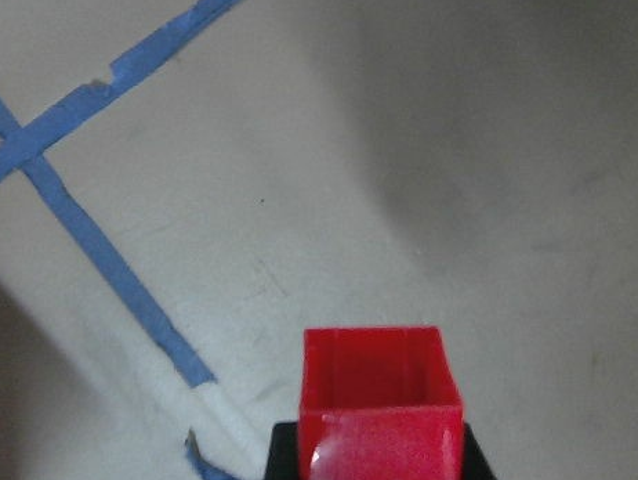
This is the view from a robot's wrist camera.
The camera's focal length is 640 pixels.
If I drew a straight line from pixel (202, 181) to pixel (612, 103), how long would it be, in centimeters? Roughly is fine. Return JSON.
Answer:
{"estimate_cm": 13}
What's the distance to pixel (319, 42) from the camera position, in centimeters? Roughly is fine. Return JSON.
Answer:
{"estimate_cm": 20}
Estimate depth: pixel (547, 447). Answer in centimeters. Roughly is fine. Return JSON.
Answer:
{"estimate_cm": 24}
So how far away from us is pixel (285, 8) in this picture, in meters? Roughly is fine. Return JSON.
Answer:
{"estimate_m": 0.20}
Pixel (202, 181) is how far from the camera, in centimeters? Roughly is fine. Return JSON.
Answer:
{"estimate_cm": 21}
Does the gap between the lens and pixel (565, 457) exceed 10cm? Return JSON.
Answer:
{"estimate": true}
